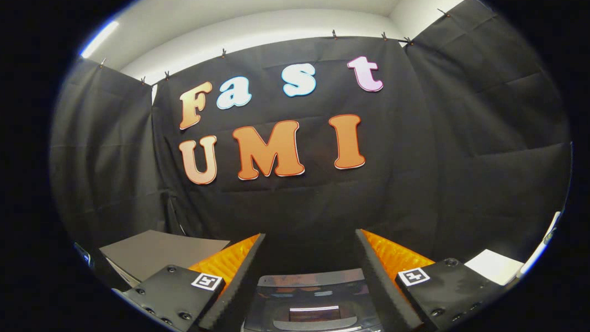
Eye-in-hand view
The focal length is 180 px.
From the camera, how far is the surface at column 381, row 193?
37.2 in

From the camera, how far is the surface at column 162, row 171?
40.9 in

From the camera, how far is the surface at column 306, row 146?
38.8 in

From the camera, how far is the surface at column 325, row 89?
37.8 in

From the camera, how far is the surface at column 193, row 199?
42.5 in

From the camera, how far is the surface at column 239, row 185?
40.7 in

